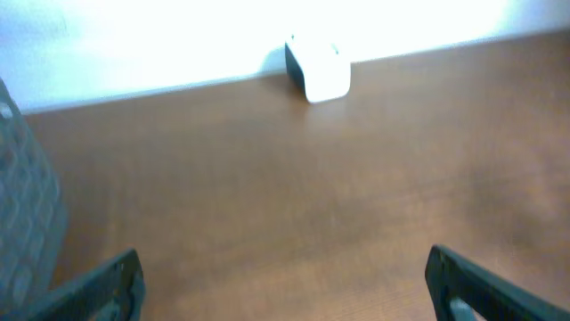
Input: How far is the gray plastic basket located at column 32, row 210 from the end of the gripper fingers?
(A) 11.3 inches
(B) 6.1 inches
Output: (A)
